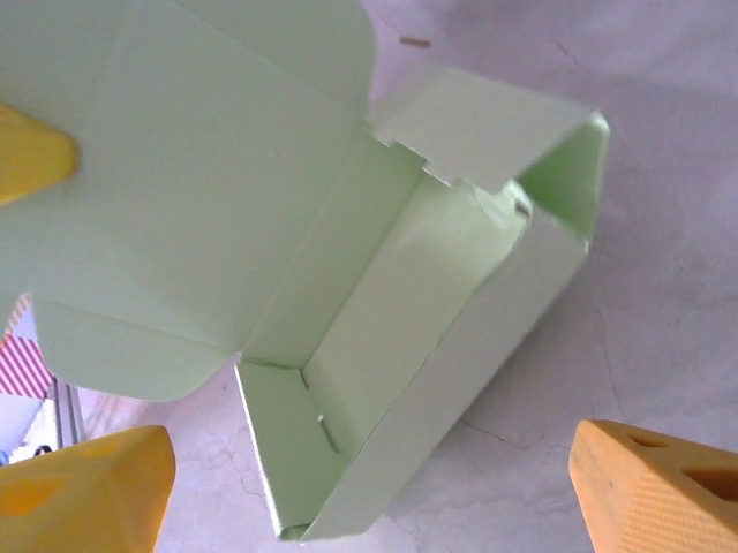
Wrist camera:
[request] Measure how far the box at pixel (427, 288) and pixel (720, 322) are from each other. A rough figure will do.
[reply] 11 cm
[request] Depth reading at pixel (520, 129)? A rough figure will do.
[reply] 14 cm
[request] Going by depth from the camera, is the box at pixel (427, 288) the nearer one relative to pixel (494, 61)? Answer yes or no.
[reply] yes
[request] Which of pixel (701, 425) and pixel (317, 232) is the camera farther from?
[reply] pixel (317, 232)
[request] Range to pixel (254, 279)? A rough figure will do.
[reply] 23 cm
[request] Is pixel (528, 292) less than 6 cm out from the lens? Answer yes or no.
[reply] no
